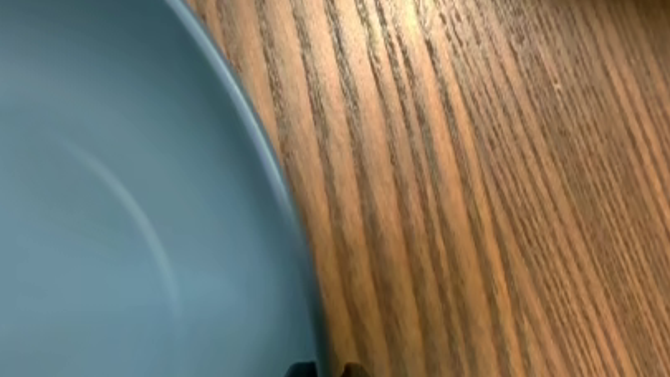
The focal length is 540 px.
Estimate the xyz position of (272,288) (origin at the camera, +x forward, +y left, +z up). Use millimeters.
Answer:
(114, 13, -21)

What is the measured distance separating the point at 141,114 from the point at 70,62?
0.020 m

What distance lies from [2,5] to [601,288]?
0.147 meters

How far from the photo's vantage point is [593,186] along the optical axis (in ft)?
0.389

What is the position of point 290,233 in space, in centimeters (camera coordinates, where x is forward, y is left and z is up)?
(11.8, 1.0, -1.0)

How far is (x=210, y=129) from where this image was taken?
0.117 meters

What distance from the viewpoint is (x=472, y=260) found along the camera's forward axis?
12.1 cm

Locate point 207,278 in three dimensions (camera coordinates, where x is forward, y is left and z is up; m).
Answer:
(0.116, 0.028, -0.020)

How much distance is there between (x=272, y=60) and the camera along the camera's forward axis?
123 mm

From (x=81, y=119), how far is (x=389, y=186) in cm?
7.0

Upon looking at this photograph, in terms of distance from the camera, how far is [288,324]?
113 mm

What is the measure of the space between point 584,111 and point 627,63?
0.014 meters

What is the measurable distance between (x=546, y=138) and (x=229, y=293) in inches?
3.06

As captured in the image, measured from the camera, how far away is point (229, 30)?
0.124 meters

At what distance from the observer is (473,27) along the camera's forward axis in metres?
0.120

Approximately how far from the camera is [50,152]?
12.0cm

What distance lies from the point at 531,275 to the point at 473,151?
3.1 centimetres

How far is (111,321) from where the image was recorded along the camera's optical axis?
119 mm
